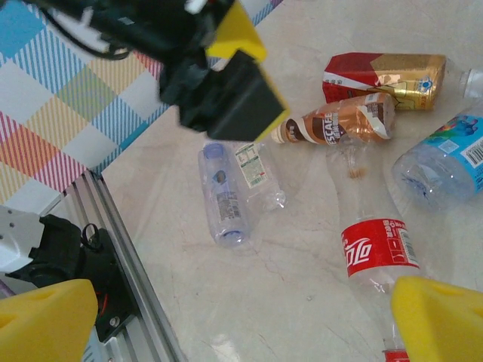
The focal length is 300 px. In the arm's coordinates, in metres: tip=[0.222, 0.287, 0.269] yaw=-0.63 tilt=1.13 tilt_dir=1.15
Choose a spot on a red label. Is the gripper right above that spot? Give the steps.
Red label: at (374, 243)
Going straight down, the gripper lands at: (354, 360)
Error right in the image ≈ 0.045 m
Error up in the image ≈ 0.086 m
Image right, in the arm's axes = (cos(yaw), sin(yaw)) = (cos(-0.63), sin(-0.63)) = (0.808, -0.589)
Image up, in the arm's axes = (-sin(yaw), cos(yaw)) = (0.589, 0.808)
Move = error right × image right + error up × image up = 0.045 × (0.808, -0.589) + 0.086 × (0.589, 0.808) = (0.087, 0.043) m
Target = tip + move = (0.222, 0.287) + (0.087, 0.043) = (0.309, 0.330) m
Length of the move = √(0.087² + 0.043²) = 0.097 m
Lined up (within 0.02 m)? 0.097 ≥ 0.02, so no
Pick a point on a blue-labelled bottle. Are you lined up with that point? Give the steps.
Blue-labelled bottle: at (225, 209)
Going straight down, the gripper lands at: (354, 360)
Error right in the image ≈ -0.115 m
Error up in the image ≈ 0.170 m
Image right, in the arm's axes = (cos(yaw), sin(yaw)) = (cos(-0.63), sin(-0.63)) = (0.808, -0.589)
Image up, in the arm's axes = (-sin(yaw), cos(yaw)) = (0.589, 0.808)
Move = error right × image right + error up × image up = -0.115 × (0.808, -0.589) + 0.170 × (0.589, 0.808) = (0.007, 0.205) m
Target = tip + move = (0.222, 0.287) + (0.007, 0.205) = (0.229, 0.492) m
Length of the move = √(0.007² + 0.205²) = 0.205 m
Lined up (within 0.02 m)? 0.205 ≥ 0.02, so no
